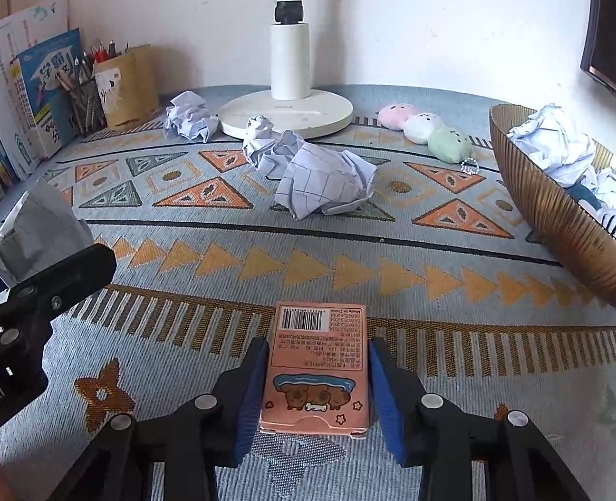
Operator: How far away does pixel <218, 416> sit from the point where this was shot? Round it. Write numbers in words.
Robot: Seven centimetres
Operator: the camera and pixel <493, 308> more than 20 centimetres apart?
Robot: No
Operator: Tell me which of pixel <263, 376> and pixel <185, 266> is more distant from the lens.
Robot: Pixel <185, 266>
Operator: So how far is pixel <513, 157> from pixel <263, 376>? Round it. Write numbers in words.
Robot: Nineteen centimetres
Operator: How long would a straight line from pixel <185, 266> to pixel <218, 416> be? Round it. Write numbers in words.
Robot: Eleven centimetres
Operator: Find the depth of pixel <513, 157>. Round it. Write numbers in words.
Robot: Fifteen centimetres
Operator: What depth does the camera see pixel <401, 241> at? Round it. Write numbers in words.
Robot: Eighteen centimetres
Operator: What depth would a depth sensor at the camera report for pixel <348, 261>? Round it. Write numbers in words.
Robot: Seventeen centimetres
